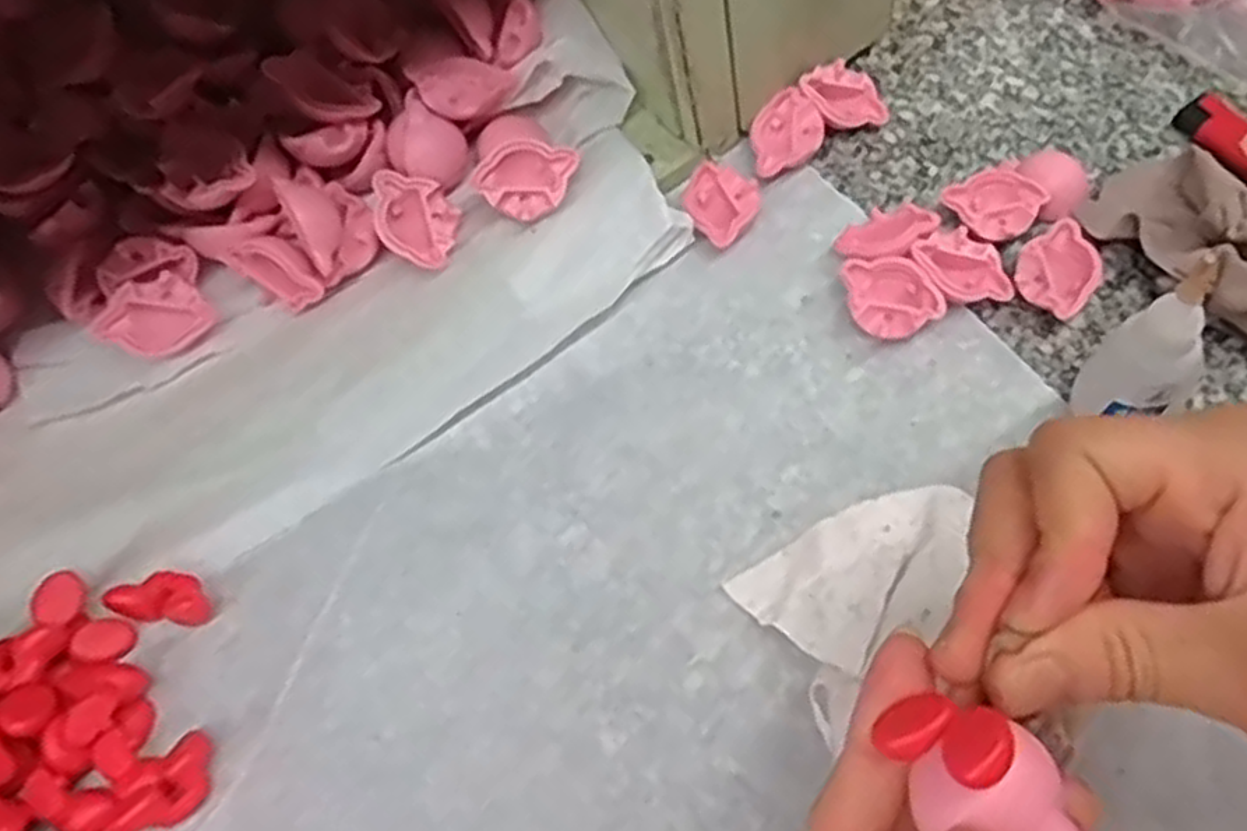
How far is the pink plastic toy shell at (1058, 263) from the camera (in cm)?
35.3
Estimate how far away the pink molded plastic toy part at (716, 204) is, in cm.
37.7
